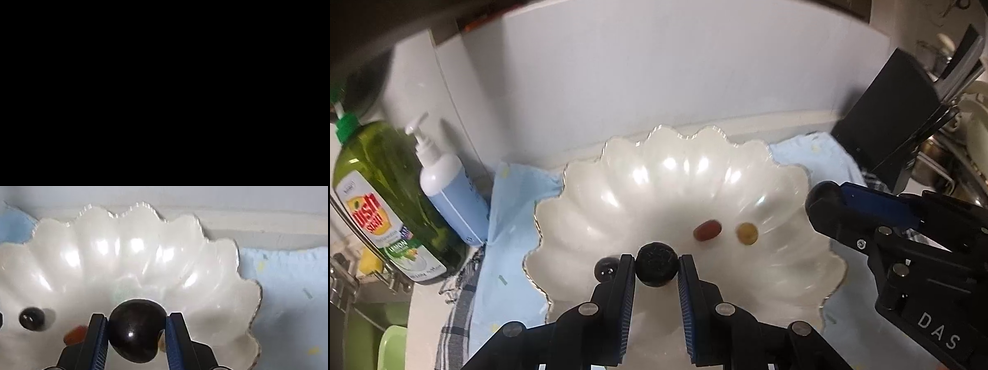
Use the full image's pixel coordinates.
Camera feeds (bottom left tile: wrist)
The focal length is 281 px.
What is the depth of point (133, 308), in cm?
12.3
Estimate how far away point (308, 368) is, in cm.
21.3
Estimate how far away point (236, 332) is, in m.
0.210
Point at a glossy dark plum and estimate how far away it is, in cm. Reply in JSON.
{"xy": [135, 337], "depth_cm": 11.6}
